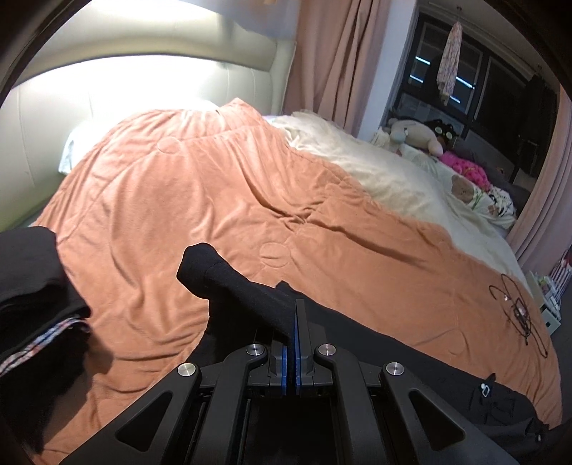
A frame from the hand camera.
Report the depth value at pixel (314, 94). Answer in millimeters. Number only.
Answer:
1089
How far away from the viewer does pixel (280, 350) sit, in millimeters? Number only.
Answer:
83
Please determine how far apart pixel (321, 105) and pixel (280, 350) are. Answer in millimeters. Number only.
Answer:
1344
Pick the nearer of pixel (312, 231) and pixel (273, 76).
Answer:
pixel (312, 231)
